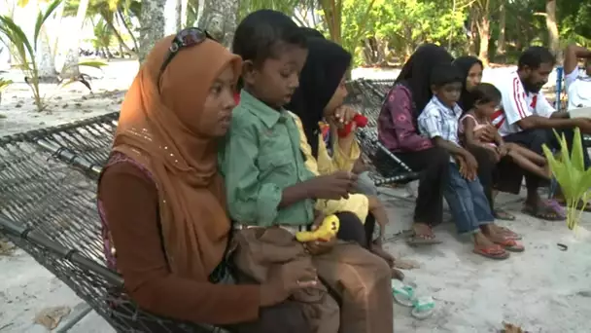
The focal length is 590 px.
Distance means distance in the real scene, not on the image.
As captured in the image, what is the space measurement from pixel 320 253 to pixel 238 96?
2.69 ft

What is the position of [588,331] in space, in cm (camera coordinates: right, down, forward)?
(146, 82, 291)

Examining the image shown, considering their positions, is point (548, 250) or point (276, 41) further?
point (548, 250)

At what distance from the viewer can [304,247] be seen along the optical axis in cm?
199

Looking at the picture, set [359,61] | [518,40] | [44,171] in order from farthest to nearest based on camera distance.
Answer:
1. [518,40]
2. [359,61]
3. [44,171]

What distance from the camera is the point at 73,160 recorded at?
8.98ft

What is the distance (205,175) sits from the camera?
1.79 meters

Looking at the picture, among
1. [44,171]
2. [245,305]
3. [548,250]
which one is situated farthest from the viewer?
[548,250]

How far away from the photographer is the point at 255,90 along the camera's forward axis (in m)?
2.18

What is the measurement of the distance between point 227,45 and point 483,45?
704 inches

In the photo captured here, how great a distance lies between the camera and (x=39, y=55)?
18500mm

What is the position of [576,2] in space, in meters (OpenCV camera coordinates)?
(9.89, -5.76, 20.58)

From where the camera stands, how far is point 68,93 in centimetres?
1441

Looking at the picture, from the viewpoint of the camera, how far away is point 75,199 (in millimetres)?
2619

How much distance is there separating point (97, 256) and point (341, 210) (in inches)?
40.0

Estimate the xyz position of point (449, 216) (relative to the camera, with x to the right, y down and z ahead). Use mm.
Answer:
(1219, 396, 4633)

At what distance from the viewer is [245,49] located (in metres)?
2.17

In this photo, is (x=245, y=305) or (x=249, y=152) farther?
(x=249, y=152)

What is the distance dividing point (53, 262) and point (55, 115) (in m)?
8.61

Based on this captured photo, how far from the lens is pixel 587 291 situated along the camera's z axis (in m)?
3.34

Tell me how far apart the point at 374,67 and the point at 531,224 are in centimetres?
1833

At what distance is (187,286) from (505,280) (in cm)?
248
